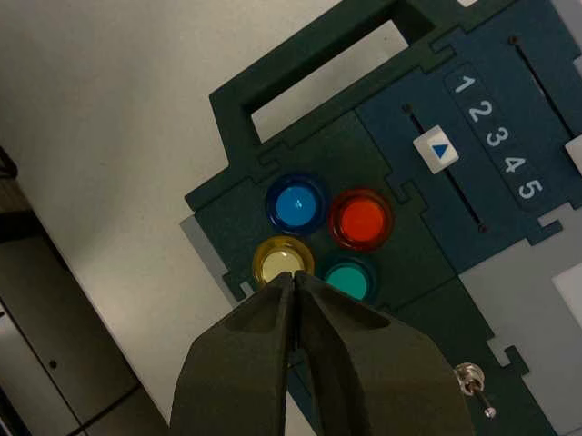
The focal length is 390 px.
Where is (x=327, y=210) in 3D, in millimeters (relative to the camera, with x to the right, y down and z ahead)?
(18, -4, 199)

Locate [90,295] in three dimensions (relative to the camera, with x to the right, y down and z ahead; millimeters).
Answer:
(-166, 64, 311)

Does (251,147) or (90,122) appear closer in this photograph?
(251,147)

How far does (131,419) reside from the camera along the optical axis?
43.6 centimetres

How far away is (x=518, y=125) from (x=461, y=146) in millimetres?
28

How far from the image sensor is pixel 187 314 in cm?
30.6

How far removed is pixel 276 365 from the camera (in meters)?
0.07

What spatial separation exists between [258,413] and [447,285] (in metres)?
0.16

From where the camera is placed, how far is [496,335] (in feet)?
0.66

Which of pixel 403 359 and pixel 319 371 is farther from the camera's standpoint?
pixel 319 371

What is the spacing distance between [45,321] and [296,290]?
0.43 meters

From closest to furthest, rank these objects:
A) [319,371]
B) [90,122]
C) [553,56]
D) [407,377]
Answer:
[407,377], [319,371], [553,56], [90,122]

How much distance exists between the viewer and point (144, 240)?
30.2 cm

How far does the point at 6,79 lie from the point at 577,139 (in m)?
0.39

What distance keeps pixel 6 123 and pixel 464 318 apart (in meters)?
0.36

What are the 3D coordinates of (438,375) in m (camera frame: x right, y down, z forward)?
(0.027, 0.029, 0.072)

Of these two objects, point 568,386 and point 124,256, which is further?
point 124,256

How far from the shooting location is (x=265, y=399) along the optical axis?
2.72 inches

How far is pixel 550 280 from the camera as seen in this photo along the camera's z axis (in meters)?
0.20

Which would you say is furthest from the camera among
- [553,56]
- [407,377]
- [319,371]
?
[553,56]

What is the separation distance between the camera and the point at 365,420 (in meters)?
0.07

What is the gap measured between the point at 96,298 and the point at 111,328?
0.091ft

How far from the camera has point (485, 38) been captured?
0.608 ft
